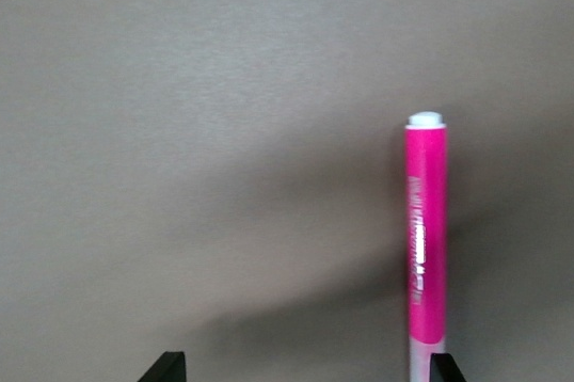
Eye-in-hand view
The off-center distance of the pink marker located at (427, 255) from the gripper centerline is 1.9 inches right.
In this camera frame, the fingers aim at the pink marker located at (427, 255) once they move up.
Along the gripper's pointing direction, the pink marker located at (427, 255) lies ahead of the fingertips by 0.3 inches.
